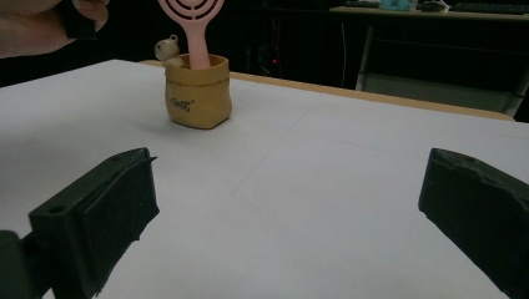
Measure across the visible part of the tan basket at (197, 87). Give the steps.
Physical span: about 7.5 cm
Opposite edges: (166, 91), (228, 91)
Apparent span = 228 - 166 = 62 px
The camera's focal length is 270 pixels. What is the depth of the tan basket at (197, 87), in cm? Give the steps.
Distance from the camera = focal length * physical span / apparent span = 270 * 7.5 / 62 = 32.7 cm
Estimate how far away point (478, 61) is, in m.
1.34
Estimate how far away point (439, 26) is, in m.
0.94
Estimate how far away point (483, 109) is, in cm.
140.2
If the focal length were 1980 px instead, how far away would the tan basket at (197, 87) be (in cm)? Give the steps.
Distance from the camera = focal length * physical span / apparent span = 1980 * 7.5 / 62 = 239.5 cm
